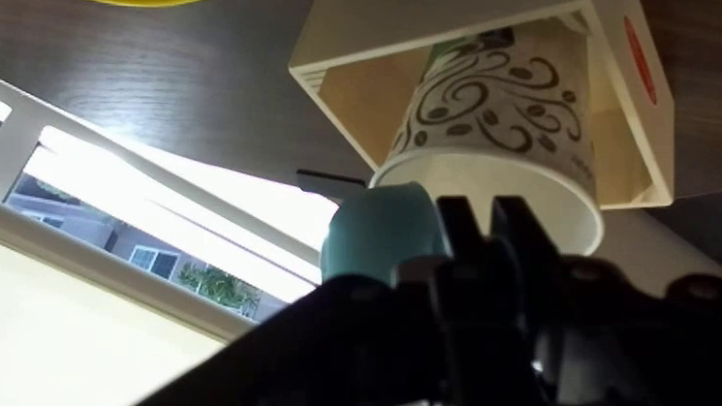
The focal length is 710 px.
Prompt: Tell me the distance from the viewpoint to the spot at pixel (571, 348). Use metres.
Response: 0.116 m

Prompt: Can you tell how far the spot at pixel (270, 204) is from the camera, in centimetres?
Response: 100.4 cm

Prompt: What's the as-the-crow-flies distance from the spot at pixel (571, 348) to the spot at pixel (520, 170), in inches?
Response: 4.9 in

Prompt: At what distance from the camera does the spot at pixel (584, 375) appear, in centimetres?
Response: 11.1 cm

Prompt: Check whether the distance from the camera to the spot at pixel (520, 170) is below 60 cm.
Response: Yes

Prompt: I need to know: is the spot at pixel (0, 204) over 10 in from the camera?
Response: Yes

